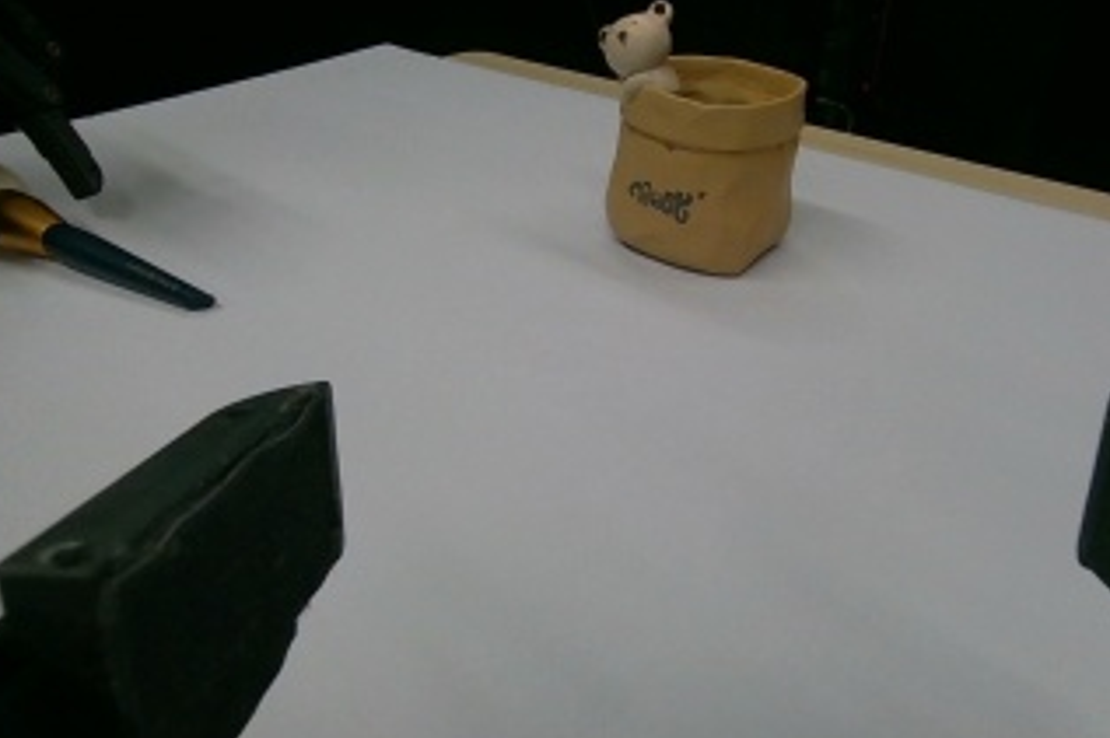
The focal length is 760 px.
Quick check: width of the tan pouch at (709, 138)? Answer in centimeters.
Looks like 7.6 centimetres.
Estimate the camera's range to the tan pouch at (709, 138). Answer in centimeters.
Approximately 30.2 centimetres.
